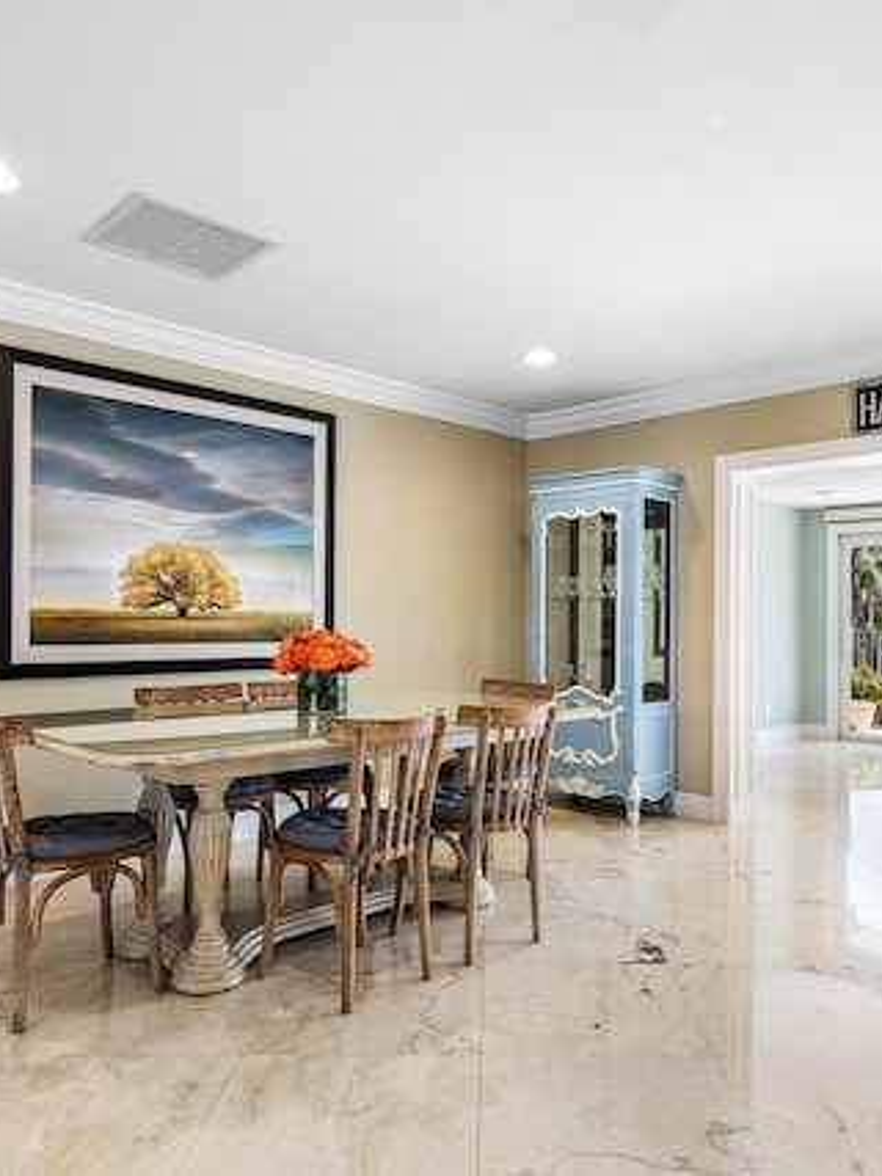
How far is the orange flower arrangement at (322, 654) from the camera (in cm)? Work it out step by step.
Opposite edges: (273, 655), (372, 655)
Actual size ≈ 38.3 cm
Size in pixels = 372 - 273 = 99 px
Focal length ≈ 900 px
Depth = focal length · actual size / size in pixels = 900 · 38.3 / 99 = 348.2 cm
